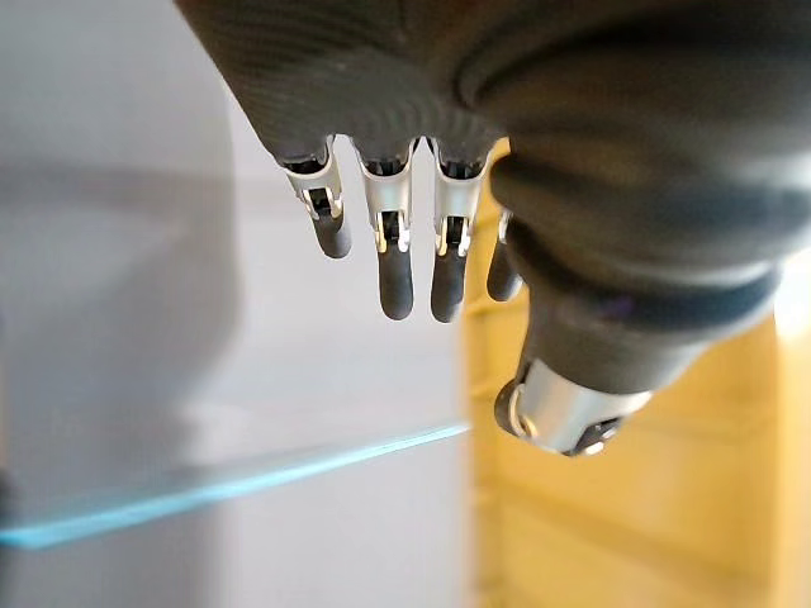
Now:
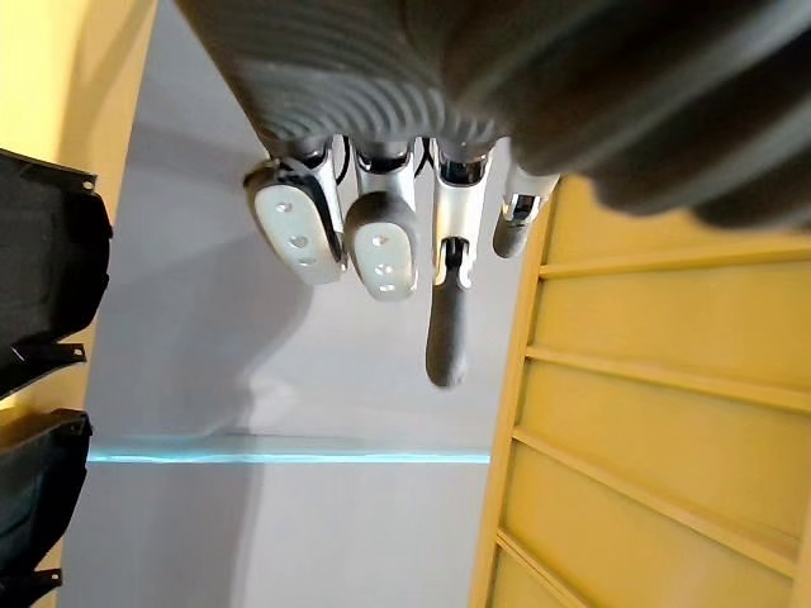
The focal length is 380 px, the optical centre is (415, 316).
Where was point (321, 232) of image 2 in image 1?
moved
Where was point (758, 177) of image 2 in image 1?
on the gripper
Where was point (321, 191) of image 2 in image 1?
on the gripper
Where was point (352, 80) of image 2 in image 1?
moved
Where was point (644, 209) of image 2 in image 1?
on the gripper
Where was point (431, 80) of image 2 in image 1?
on the gripper
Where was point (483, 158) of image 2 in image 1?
on the gripper
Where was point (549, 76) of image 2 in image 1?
on the gripper
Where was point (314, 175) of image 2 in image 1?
on the gripper
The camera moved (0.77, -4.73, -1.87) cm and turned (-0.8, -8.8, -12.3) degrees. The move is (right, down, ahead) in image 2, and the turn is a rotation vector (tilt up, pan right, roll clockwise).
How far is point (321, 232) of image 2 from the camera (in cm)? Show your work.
Match in image 1: it moved, so can't triangulate
Depth by eye ≈ 8.5 cm
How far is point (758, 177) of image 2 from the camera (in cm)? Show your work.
Match in image 1: it moves with the camera, so can't triangulate
Depth by eye ≈ 5.5 cm
